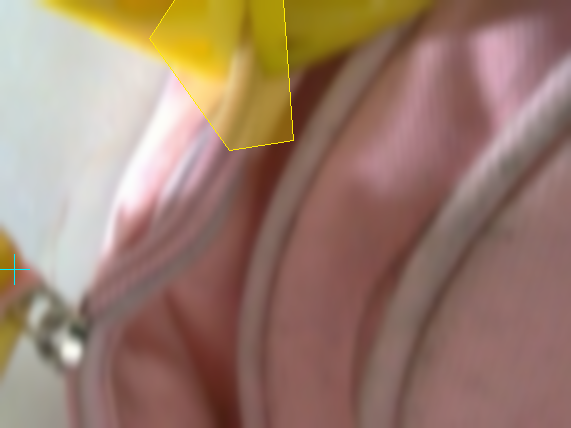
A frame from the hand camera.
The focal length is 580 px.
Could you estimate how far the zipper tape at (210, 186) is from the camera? 84 mm
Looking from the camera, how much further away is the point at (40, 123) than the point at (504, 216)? 81 mm
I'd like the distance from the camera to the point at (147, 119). 166 mm
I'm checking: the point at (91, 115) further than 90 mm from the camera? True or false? True
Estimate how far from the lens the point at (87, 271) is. 172 mm
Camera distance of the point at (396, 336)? 100 mm
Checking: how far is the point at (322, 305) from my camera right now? 112 mm
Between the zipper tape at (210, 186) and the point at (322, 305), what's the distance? 40 mm
